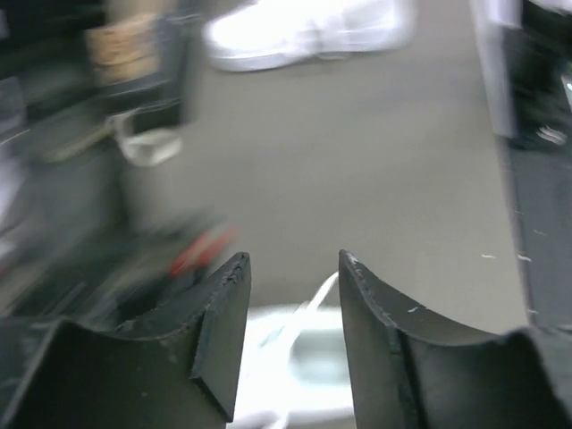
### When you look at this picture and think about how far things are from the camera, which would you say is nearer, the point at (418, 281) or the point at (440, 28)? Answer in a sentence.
Between the point at (418, 281) and the point at (440, 28), the lens is nearest to the point at (418, 281).

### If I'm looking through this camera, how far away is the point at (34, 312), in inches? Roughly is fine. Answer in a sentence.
In this image, the depth of the point at (34, 312) is roughly 5 inches.

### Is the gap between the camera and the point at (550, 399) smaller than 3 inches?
yes

